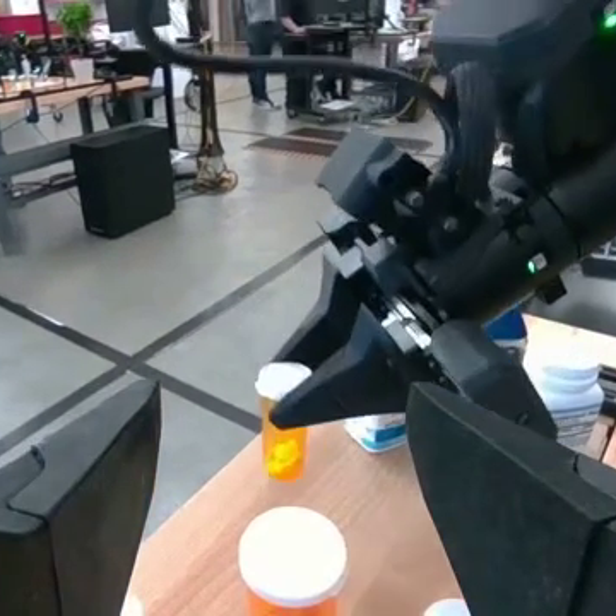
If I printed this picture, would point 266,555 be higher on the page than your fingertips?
No.
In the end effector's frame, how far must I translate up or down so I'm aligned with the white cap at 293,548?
Down by 0.117 m.
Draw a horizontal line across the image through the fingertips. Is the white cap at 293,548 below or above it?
Below.
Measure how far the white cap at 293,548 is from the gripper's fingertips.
0.147 m.
